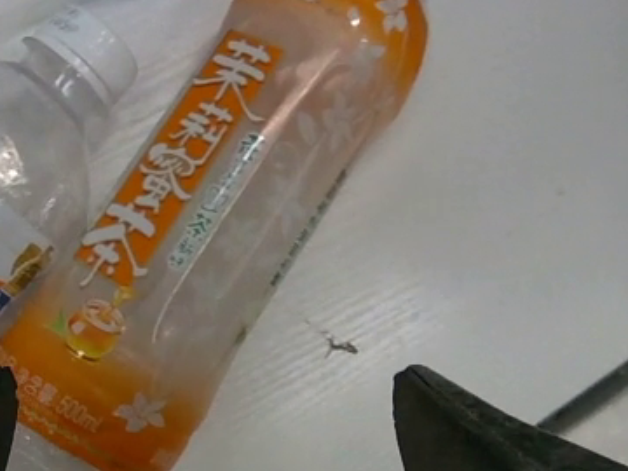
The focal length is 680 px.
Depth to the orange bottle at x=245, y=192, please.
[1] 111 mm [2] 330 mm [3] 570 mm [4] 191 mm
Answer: 4
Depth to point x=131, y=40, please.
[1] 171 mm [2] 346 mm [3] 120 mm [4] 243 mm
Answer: 4
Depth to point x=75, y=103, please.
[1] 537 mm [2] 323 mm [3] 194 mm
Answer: 3
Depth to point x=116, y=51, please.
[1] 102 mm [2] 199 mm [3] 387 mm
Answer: 2
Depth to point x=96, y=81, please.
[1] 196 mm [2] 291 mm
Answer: 1
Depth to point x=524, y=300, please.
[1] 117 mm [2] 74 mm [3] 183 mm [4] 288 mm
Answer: 4
